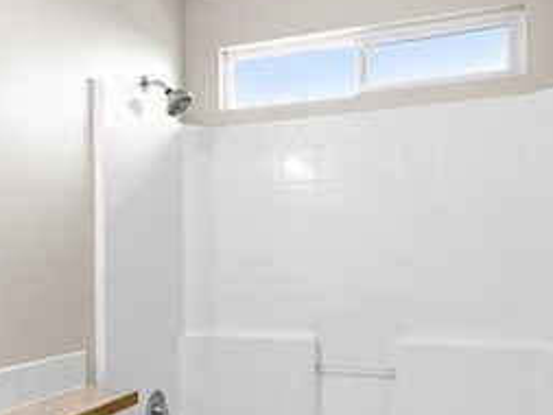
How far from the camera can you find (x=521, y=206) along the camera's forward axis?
2608mm

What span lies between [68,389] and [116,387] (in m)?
0.27

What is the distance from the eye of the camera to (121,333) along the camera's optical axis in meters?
2.10

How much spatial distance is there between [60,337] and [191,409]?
1072 millimetres

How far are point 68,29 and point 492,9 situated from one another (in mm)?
1783

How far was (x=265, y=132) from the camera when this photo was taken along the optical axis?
292 centimetres

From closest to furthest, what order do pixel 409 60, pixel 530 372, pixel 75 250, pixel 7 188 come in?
pixel 7 188 → pixel 75 250 → pixel 530 372 → pixel 409 60

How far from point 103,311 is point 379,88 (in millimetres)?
1653

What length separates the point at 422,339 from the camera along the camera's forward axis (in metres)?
2.61

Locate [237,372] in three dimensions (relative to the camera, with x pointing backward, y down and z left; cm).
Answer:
(-273, 80, 20)

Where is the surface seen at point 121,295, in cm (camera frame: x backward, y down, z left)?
(-213, 34, 60)

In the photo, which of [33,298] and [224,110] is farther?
[224,110]

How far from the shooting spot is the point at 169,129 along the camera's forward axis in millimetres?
2672

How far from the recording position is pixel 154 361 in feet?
7.77

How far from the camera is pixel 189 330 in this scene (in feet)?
8.91

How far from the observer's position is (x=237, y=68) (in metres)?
3.12

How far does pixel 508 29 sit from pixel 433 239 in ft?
3.12

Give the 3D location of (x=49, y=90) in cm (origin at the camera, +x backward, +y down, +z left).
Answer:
(-185, -37, 73)

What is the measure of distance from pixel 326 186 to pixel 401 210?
348 millimetres

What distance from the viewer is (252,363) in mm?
2733

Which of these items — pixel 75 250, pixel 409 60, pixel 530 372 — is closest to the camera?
pixel 75 250

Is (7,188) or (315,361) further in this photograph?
(315,361)

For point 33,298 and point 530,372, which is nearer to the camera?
point 33,298
